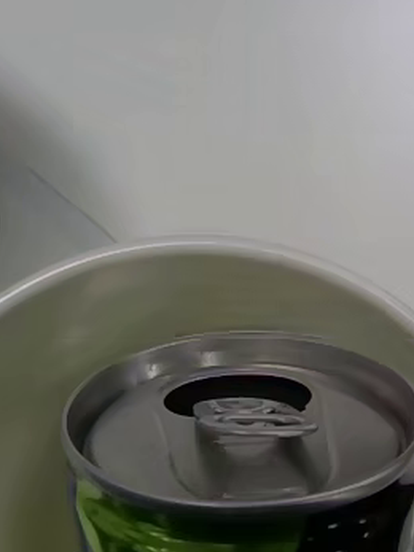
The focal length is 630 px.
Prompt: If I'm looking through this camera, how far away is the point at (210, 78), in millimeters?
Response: Approximately 476mm.

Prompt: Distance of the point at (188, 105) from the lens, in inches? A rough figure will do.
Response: Its depth is about 18in.

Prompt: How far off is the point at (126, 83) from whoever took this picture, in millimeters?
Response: About 473mm.

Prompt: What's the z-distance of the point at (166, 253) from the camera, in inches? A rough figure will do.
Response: The point at (166, 253) sits about 8in away.

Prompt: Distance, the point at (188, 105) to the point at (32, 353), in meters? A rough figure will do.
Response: About 0.29m, straight-line.

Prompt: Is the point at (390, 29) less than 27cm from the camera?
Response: no

